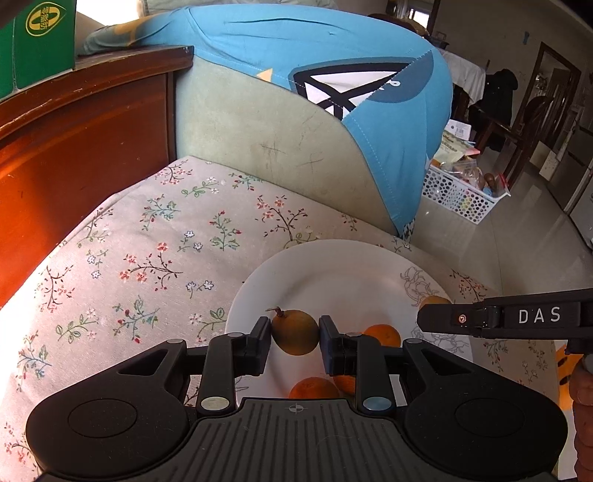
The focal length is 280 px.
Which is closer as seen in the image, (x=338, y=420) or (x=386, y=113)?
(x=338, y=420)

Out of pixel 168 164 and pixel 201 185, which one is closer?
pixel 201 185

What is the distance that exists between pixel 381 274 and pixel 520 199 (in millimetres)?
2437

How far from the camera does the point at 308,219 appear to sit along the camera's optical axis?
290 mm

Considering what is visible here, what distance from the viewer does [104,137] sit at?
8.80 inches

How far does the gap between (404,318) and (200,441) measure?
21.4 cm

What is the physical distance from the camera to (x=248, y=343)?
10.9 cm

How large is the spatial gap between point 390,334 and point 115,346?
0.679 feet

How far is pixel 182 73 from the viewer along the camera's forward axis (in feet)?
0.911

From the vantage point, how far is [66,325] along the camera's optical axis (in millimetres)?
167

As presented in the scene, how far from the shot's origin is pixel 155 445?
0.042 m

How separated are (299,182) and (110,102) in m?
0.235

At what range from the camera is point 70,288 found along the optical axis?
0.621 feet

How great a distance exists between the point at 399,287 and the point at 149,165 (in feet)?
1.089

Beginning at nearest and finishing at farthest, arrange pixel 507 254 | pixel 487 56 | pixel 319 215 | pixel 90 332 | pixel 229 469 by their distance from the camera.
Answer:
pixel 229 469
pixel 90 332
pixel 319 215
pixel 507 254
pixel 487 56

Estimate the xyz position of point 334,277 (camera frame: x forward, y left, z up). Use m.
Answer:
(0.243, -0.033, -0.019)

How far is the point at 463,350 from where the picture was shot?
199mm

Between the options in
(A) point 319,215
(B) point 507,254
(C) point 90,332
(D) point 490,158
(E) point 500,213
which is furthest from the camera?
(D) point 490,158

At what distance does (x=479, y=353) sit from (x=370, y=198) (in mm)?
198

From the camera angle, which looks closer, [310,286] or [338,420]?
[338,420]

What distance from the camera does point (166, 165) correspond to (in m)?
0.344

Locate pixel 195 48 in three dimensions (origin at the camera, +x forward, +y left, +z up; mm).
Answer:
(251, 125, 254)

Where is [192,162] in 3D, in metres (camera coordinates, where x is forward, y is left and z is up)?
(0.332, 0.139, 0.124)
